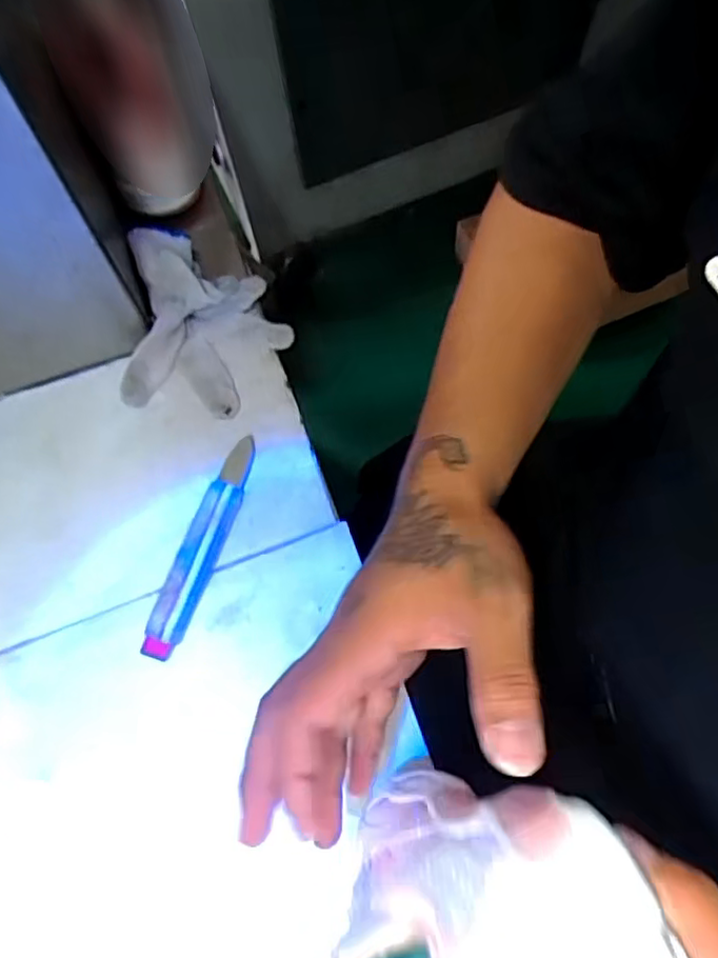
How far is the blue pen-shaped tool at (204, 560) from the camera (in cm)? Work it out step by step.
Edges: (251, 436), (152, 658)
Actual size across the line of sight ≈ 16.9 cm
Size in the image = √((251 − 152)² + (658 − 436)²) = 243 px
Focal length ≈ 670 px
Distance = focal length × actual size / size in the image = 670 × 16.9 / 243 = 46.6 cm
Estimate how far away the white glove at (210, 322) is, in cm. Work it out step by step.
Edges: (142, 228), (142, 407)
Actual size across the line of sight ≈ 14.2 cm
Size in the image = 407 − 228 = 179 px
Distance = focal length × actual size / size in the image = 670 × 14.2 / 179 = 53.2 cm
